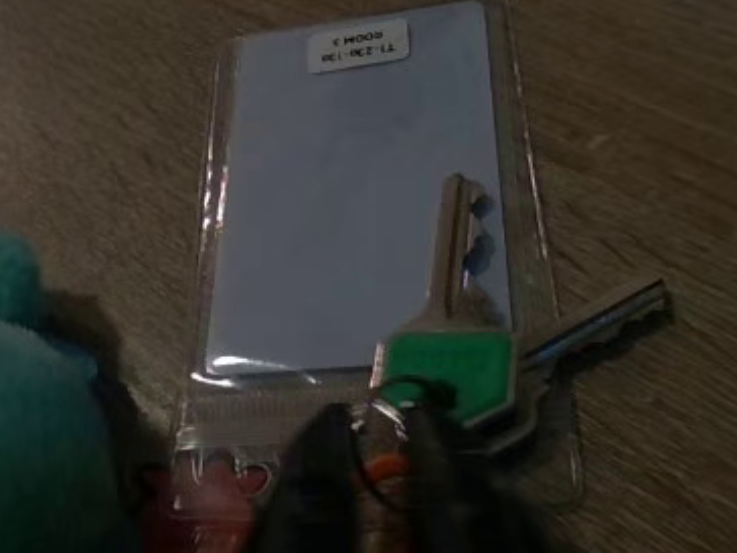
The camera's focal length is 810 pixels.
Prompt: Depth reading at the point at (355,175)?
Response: 159 millimetres

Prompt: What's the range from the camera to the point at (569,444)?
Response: 125 millimetres

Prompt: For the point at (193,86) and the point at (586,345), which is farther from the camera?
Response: The point at (193,86)

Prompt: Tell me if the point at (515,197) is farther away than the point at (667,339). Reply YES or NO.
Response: YES

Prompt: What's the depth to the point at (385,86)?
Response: 169 millimetres

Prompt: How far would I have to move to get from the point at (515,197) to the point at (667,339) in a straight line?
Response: 37 millimetres

